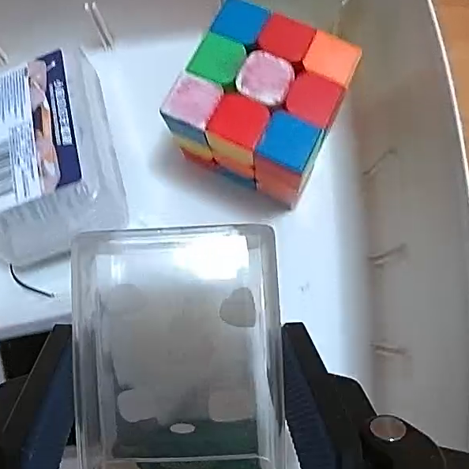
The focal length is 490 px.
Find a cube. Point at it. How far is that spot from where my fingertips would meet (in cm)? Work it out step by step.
Where the fingertips would meet: pixel (184, 345), depth ≈ 12.9 cm
Cube: pixel (219, 57), depth ≈ 16.1 cm
Ahead = object depth - fingertip depth = 16.1 - 12.9 = 3.2 cm
Right of the fingertips ≈ 1.2 cm
Down from the fingertips ≈ -8.9 cm
Distance = sqrt(ahead^2 + right^2 + down^2) = sqrt(3.2^2 + 1.2^2 + (-8.9)^2) = 9.5 cm
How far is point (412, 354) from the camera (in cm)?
15.0
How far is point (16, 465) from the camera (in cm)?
6.9
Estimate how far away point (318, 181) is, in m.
0.202
